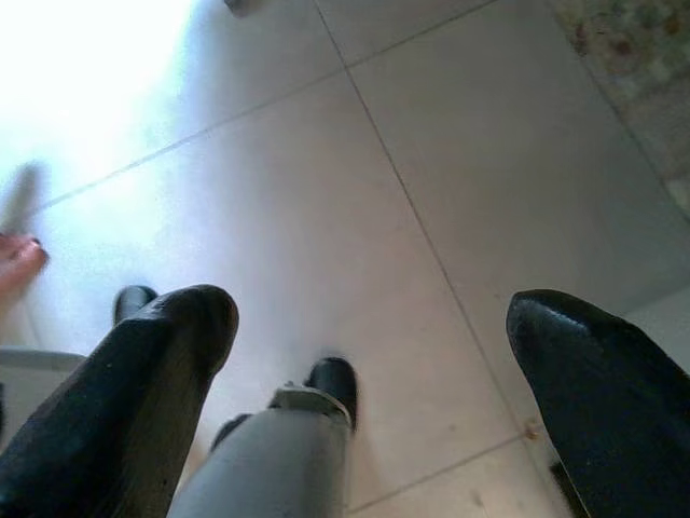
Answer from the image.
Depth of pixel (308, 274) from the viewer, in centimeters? approximately 61.6 cm
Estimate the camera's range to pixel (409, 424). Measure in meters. approximately 0.597 m
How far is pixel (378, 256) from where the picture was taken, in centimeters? approximately 60.9 cm
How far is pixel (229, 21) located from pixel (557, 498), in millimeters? approximately 819 mm
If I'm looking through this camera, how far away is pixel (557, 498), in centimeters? approximately 59.3 cm
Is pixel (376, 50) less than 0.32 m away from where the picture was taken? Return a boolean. false
